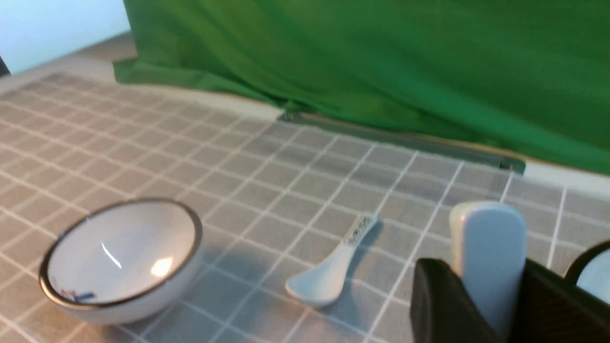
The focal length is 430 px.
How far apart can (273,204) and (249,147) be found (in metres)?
0.12

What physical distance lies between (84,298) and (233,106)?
355 millimetres

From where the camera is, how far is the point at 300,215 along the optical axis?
1.337 feet

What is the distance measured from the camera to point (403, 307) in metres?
0.32

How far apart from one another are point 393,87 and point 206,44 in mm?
298

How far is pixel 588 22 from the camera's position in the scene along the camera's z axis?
1.258ft

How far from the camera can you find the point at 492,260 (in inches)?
4.09

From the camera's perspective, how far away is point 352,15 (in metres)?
0.49

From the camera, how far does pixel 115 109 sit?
62.4 centimetres

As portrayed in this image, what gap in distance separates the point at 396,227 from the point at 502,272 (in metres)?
0.28

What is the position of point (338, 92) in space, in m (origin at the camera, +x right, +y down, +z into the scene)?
(0.031, -0.112, 0.552)

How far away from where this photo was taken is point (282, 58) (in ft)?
1.89

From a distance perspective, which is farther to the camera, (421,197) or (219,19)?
(219,19)

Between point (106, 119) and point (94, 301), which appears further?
point (106, 119)

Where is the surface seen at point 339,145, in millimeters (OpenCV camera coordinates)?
(30, -39, 500)

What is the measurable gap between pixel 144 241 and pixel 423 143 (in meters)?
0.31

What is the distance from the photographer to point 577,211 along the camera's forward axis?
38.5 cm

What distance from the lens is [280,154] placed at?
0.50m

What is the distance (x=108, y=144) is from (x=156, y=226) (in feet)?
0.80

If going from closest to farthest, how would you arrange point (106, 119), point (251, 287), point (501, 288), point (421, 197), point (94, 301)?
point (501, 288), point (94, 301), point (251, 287), point (421, 197), point (106, 119)

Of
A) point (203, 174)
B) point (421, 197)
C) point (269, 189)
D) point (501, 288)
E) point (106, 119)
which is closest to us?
point (501, 288)

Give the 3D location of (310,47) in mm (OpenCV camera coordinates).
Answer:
(-4, -166, 545)

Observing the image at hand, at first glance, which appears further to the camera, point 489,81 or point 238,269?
point 489,81
